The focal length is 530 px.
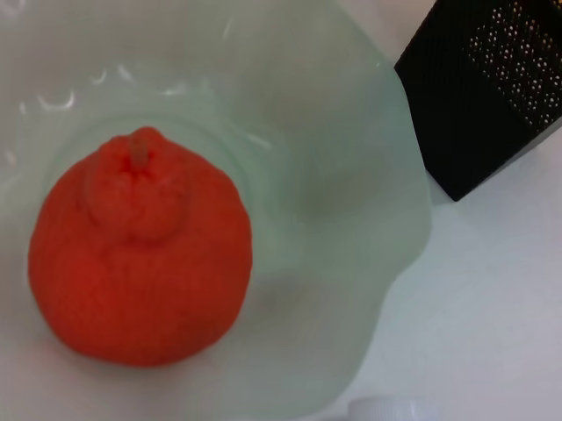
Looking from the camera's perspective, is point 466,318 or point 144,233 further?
point 466,318

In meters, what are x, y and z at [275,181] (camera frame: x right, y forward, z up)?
(0.000, 0.257, 0.015)

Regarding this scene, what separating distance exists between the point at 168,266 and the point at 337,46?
0.134 m

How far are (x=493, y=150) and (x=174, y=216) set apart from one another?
0.147 metres

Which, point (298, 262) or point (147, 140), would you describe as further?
point (298, 262)

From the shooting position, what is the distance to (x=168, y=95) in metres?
0.264

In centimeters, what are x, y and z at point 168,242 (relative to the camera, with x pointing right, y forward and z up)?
(-3.5, 17.3, -1.0)

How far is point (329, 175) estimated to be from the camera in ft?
0.822

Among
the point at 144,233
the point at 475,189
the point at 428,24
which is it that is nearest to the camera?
the point at 144,233

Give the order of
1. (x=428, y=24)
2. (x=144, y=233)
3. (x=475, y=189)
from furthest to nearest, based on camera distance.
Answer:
(x=475, y=189)
(x=428, y=24)
(x=144, y=233)

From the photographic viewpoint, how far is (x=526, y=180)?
292mm

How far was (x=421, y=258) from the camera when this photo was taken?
0.258 metres

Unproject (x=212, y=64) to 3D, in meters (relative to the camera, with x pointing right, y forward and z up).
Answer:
(-0.031, 0.267, 0.074)

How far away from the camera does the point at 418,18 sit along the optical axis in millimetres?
323

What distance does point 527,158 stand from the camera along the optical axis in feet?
0.979

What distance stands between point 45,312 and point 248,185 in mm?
105

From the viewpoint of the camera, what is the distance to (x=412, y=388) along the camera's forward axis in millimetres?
231

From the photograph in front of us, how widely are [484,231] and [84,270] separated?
0.637 ft

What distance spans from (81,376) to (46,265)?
0.045 m

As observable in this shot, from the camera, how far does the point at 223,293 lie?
0.191m

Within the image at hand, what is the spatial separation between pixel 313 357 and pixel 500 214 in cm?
13.8

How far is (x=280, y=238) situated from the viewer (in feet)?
0.804

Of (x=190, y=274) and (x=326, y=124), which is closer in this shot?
(x=190, y=274)
